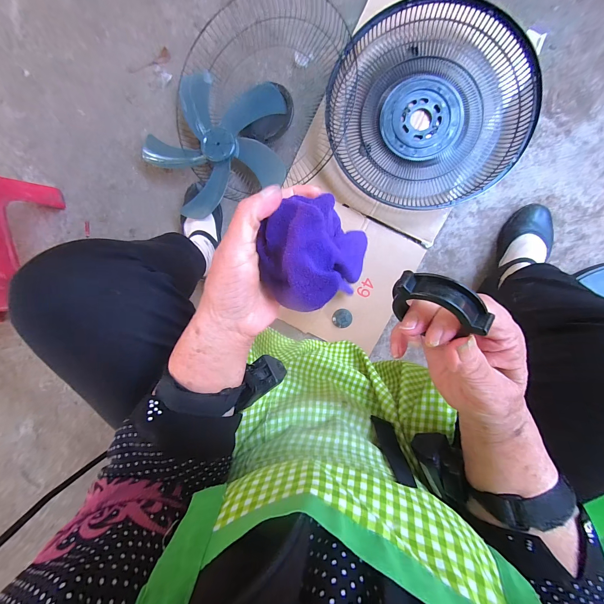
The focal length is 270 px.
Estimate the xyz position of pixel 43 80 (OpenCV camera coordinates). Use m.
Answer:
(-0.639, -0.546, 0.666)

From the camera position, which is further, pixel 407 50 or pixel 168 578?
pixel 407 50

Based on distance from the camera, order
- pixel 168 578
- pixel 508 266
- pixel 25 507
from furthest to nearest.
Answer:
pixel 25 507, pixel 508 266, pixel 168 578

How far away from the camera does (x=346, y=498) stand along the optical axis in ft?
0.58

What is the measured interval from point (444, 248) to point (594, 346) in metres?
0.39

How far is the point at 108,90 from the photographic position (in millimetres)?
648

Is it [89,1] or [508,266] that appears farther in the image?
[89,1]

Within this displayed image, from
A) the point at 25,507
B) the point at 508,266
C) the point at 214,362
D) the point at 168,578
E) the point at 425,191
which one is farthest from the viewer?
the point at 25,507

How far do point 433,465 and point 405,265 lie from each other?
1.488 feet

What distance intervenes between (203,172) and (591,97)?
2.787 ft

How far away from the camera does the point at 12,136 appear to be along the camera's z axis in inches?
27.16

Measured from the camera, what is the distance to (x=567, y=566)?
207mm

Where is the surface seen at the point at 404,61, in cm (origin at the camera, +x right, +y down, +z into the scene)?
(22.3, -52.2, 58.7)

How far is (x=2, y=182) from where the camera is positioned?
565 mm

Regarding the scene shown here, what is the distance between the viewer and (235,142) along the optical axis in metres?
0.60

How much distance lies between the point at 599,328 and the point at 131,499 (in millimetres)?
434

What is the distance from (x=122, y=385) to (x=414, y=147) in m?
0.68

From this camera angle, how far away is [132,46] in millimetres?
636

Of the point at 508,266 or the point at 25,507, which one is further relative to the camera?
the point at 25,507

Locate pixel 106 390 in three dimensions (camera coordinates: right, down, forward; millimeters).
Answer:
(-177, 80, 245)

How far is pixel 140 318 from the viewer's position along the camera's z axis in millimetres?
246

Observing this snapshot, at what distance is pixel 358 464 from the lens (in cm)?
26.9

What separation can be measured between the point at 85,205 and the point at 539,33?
108.9 cm
